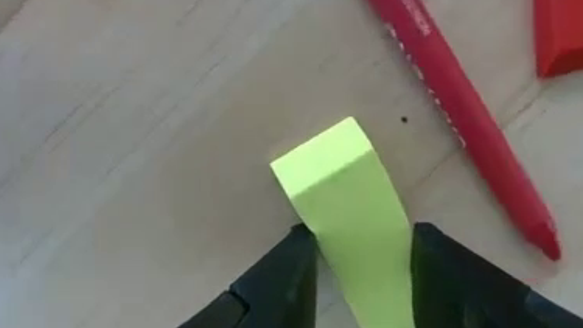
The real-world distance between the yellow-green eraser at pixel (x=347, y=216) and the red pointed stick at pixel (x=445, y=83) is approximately 1.2 inches.
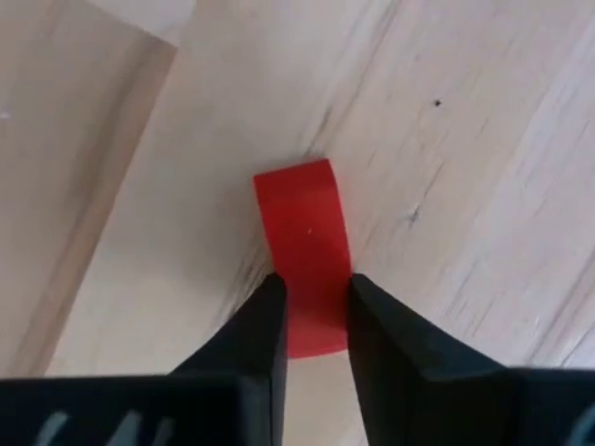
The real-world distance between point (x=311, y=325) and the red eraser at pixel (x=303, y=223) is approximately 1.0 inches.
